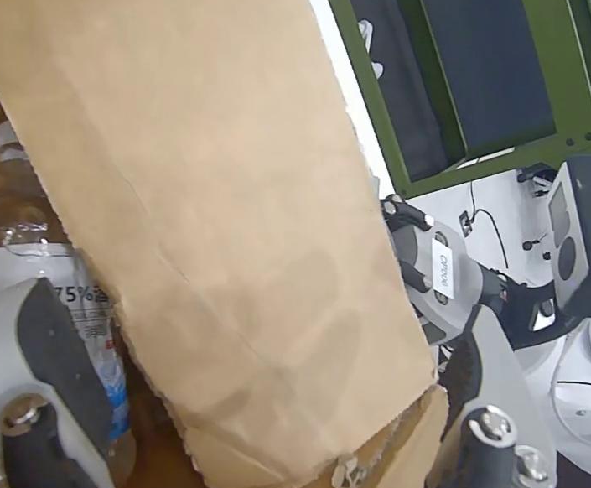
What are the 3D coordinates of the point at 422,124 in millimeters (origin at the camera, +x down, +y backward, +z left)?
(-295, -1050, -316)

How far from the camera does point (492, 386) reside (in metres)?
0.09

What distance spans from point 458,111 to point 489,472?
122.5cm

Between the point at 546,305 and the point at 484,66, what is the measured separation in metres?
1.08

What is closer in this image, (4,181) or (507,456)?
(507,456)

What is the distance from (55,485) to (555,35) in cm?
78.3

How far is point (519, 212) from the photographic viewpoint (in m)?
2.86

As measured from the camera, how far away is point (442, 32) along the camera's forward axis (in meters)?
1.20

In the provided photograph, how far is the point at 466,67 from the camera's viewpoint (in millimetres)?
1154

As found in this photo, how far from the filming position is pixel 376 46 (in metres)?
0.94

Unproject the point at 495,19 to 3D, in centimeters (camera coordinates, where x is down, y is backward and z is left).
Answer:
(-58.7, -111.9, -52.2)

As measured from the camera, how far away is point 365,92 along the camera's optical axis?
2.724 ft

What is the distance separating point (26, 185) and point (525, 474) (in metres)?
0.24

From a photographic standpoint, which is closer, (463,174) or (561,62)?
(561,62)

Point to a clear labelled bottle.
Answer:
(24, 236)

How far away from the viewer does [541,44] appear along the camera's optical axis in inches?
25.09

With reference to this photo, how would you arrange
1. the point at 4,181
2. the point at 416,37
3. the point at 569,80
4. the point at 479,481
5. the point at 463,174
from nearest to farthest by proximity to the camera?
1. the point at 479,481
2. the point at 4,181
3. the point at 569,80
4. the point at 463,174
5. the point at 416,37

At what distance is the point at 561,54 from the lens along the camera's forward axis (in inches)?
24.62
